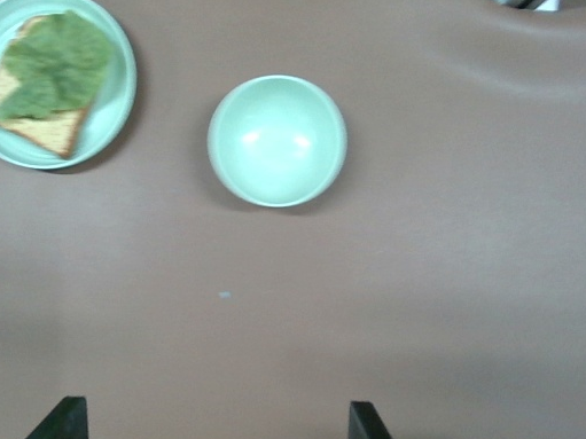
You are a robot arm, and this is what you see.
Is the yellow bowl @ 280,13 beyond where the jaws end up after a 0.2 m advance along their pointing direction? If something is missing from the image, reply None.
None

Where in the image do you see the green plate, and how far from the camera (in metres)? If something is missing from the image, reply None.
111,115, 0.501 m

Give the pixel coordinates of the pale green bowl. If something is missing from the image, reply None.
278,141

